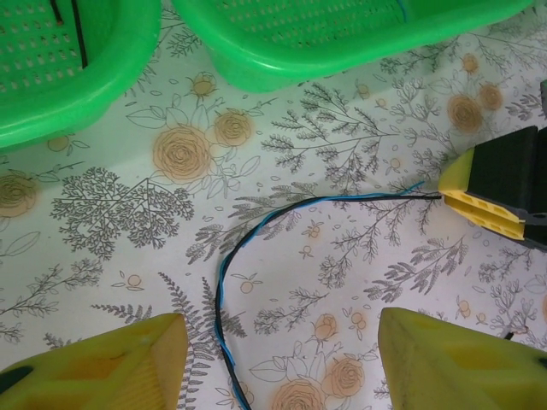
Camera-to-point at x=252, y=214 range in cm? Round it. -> Approx. 24 centimeters.
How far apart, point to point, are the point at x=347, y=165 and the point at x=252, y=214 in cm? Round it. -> Approx. 9 centimeters.
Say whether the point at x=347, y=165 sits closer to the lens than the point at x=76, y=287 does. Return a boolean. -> False
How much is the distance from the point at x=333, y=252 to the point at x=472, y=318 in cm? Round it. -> Approx. 14 centimeters.
